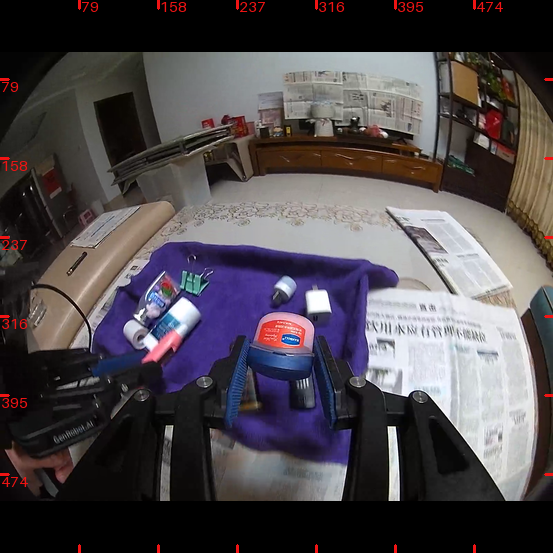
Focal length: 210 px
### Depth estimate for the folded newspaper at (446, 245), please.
11.9 in

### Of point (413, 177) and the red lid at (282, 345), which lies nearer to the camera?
The red lid at (282, 345)

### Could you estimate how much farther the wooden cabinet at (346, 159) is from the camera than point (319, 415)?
54.5 in

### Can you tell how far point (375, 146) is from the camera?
56.1 in

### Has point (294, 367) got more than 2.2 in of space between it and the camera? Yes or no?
Yes

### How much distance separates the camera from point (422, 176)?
55.0 in

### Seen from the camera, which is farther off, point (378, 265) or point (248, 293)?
Point (248, 293)

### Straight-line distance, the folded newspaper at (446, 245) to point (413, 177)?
66.9 in

